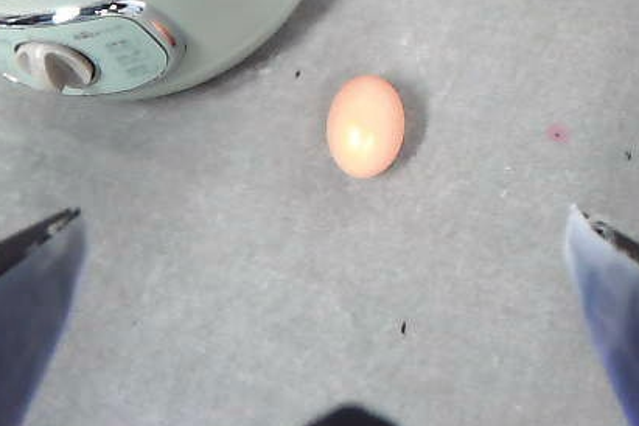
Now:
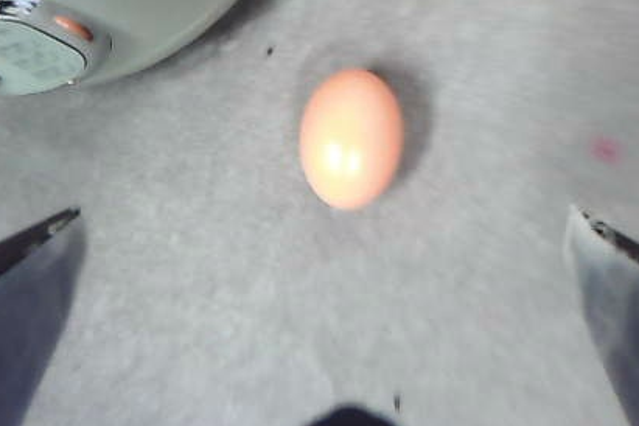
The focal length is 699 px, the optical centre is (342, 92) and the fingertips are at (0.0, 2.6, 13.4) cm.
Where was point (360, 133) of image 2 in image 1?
[374, 119]
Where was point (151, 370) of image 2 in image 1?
[199, 321]
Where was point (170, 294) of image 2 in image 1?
[215, 260]
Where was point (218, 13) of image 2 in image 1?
[263, 38]
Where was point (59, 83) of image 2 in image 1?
[143, 81]
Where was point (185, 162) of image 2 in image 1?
[229, 158]
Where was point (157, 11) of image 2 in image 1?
[222, 28]
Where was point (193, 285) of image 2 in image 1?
[235, 251]
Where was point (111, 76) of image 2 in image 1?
[178, 84]
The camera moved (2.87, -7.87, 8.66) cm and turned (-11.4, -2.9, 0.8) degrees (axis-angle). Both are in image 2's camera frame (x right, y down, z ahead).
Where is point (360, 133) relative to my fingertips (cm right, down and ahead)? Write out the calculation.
Match in image 1: (374, 119)
Lens distortion: small
Corrected for the turn = (374, 119) rotated by (11.4, 2.9, -0.8) degrees = (410, -22)
Parallax in y = -22 - 133 = -155 px
Pixels from centre = -22 - 92 = -114 px
Depth = (focal length · move down - pixels from centre · move ahead) / parallax = (699 · (-7.87) - (-114) · 8.66) / (-155) = (-5501.13 - (-987.24)) / (-155) = -4513.89 / (-155) = 29.1 cm
Right of the camera = (x - centre x) · depth / focal length = (360 - 342) · 29.1 / 699 = 0.7 cm
Down from the camera = (y - centre y) · depth / focal length = (133 - 92) · 29.1 / 699 = 1.7 cm
From the fingertips = (right, down, depth) - fingertips = (0.7, 1.7, 29.1) - (0.0, 2.6, 13.4) = (0.7, -0.9, 15.7) cm
If I closed now, would that point be between the fingertips? no
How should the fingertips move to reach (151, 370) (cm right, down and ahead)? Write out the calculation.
Match in image 1: (199, 321)
Lens distortion: small
Corrected for the turn = (199, 321) rotated by (11.4, 2.9, -0.8) degrees = (243, 175)
Parallax in y = 175 - 370 = -195 px
Pixels from centre = 175 - 92 = 83 px
Depth = (focal length · move down - pixels from centre · move ahead) / parallax = (699 · (-7.87) - 83 · 8.66) / (-195) = (-5501.13 - 718.78) / (-195) = -6219.91 / (-195) = 31.9 cm
Right of the camera = (x - centre x) · depth / focal length = (151 - 342) · 31.9 / 699 = -8.7 cm
Down from the camera = (y - centre y) · depth / focal length = (370 - 92) · 31.9 / 699 = 12.7 cm
From the fingertips = (right, down, depth) - fingertips = (-8.7, 12.7, 31.9) - (0.0, 2.6, 13.4) = (-8.7, 10.1, 18.5) cm
If I closed now, would that point be between the fingertips? no
